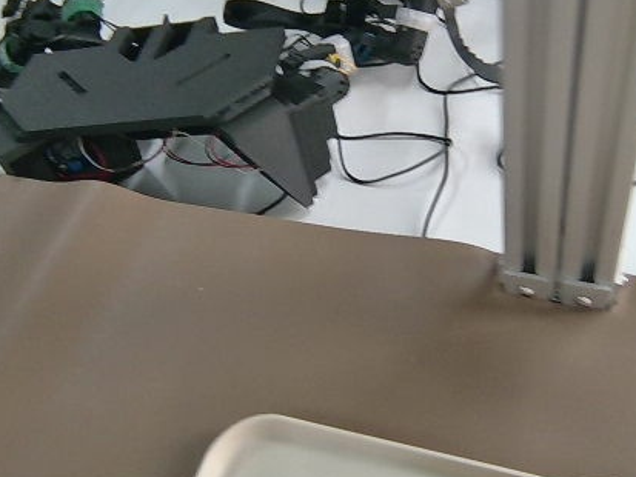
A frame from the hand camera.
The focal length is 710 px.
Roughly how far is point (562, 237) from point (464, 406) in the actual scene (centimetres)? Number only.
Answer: 10.8
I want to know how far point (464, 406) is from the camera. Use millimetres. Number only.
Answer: 392
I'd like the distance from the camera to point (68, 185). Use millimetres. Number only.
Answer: 573
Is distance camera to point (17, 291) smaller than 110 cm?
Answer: yes
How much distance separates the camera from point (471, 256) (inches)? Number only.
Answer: 17.5
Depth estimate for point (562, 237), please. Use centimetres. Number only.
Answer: 36.9
